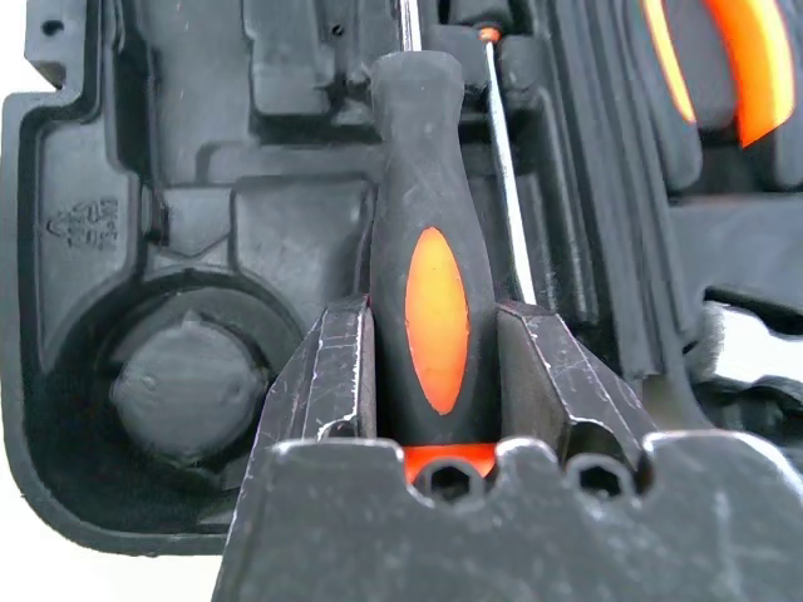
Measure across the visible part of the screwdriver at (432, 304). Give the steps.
Real span ≈ 7.4 cm
Endpoints: (424, 51), (437, 444)
Span in pixels = √((437 - 424)² + (444 - 51)²) = 393 px
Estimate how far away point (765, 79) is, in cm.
14.6
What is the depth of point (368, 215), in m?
0.123
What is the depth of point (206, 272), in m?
0.121
